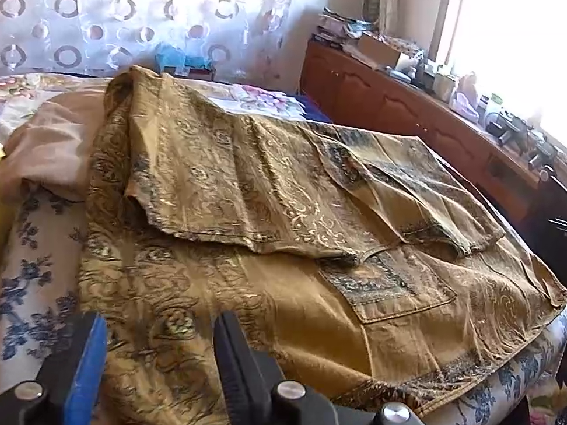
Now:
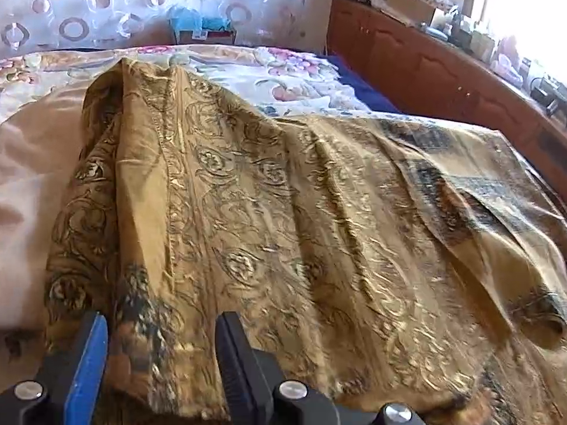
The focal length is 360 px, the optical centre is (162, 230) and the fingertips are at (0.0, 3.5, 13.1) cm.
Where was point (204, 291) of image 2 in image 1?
[177, 179]
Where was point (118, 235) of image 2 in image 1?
[129, 147]
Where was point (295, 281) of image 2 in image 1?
[232, 188]
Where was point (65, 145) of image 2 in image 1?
[94, 112]
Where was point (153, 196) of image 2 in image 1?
[151, 130]
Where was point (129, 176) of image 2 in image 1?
[138, 120]
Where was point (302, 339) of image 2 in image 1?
[235, 211]
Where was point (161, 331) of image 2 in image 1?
[154, 188]
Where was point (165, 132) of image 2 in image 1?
[158, 105]
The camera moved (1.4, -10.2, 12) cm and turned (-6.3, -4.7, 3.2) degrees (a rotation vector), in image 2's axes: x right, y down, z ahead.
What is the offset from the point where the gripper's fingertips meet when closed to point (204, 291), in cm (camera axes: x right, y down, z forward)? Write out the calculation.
Same point in image 1: (177, 179)
Lens distortion: small
Without the rotation = (177, 179) rotated by (6.3, 4.7, -3.2) degrees = (203, 136)
Disparity in y = 136 − 291 = -155 px
Pixels from centre = 136 − 230 = -94 px
Depth = (focal length × move down − pixels from centre × move ahead) / disparity = (360 × (-10.2) − (-94) × 12) / (-155) = (-3672 − (-1128)) / (-155) = -2544 / (-155) = 16.4 cm
Right of the camera = (x − centre x) × depth / focal length = (204 − 162) × 16.4 / 360 = 1.9 cm
Down from the camera = (y − centre y) × depth / focal length = (291 − 230) × 16.4 / 360 = 2.8 cm
Offset = (right, down, depth) − fingertips = (1.9, 2.8, 16.4) − (0.0, 3.5, 13.1) = (1.9, -0.7, 3.3) cm
Is that point where the fingertips would close? no
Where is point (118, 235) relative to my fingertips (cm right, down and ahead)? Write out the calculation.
Same point in image 1: (129, 147)
Lens distortion: small
Without the rotation = (129, 147) rotated by (6.3, 4.7, -3.2) degrees = (152, 106)
Disparity in y = 106 − 235 = -129 px
Pixels from centre = 106 − 230 = -124 px
Depth = (focal length × move down − pixels from centre × move ahead) / disparity = (360 × (-10.2) − (-124) × 12) / (-129) = (-3672 − (-1488)) / (-129) = -2184 / (-129) = 16.9 cm
Right of the camera = (x − centre x) × depth / focal length = (118 − 162) × 16.9 / 360 = -2.1 cm
Down from the camera = (y − centre y) × depth / focal length = (235 − 230) × 16.9 / 360 = 0.2 cm
Offset = (right, down, depth) − fingertips = (-2.1, 0.2, 16.9) − (0.0, 3.5, 13.1) = (-2.1, -3.3, 3.8) cm
Is that point where the fingertips would close? no
